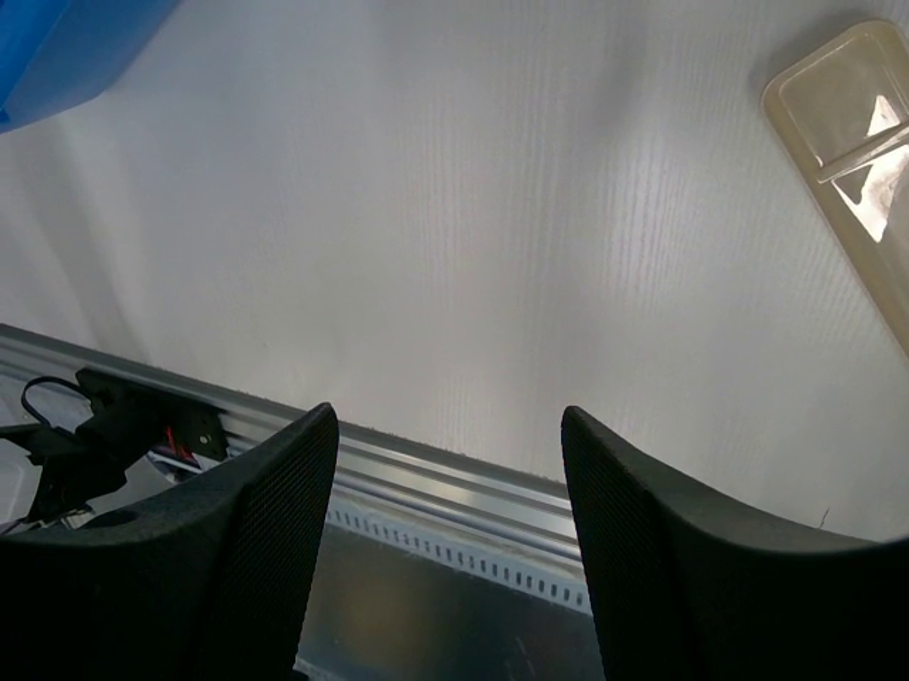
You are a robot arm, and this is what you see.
Operator: how far to the bin near (57,43) from the fingertips
Give it in cm. Round it.
Robot: 28 centimetres
